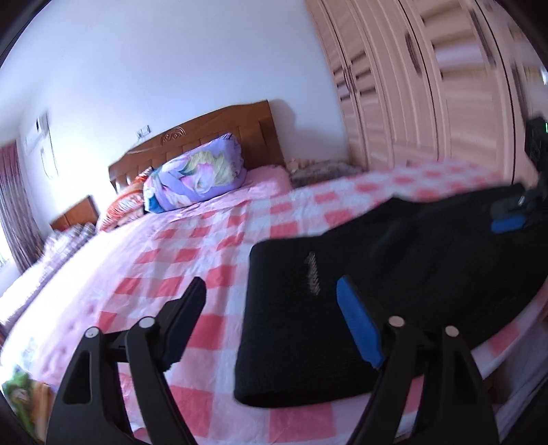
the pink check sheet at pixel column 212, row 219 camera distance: 59.0 cm.
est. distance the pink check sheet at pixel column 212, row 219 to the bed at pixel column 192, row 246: 13.2 cm.
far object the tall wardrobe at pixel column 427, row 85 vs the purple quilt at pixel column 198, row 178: The purple quilt.
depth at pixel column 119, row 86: 142.1 cm.
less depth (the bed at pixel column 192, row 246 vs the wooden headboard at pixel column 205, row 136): The bed.
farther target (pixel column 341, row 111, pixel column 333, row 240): Pixel column 341, row 111.
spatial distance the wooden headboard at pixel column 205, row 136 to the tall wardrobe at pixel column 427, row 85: 162.7 cm.
